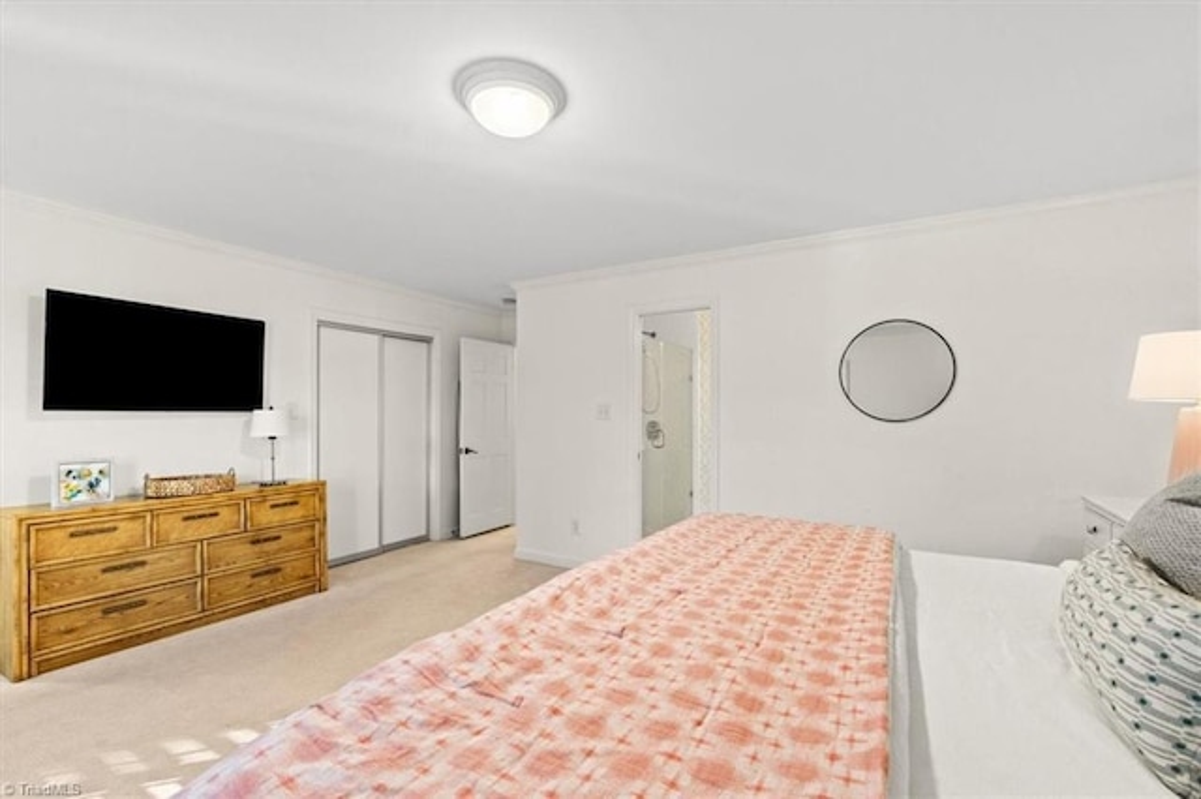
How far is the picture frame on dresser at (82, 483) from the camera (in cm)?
281.6
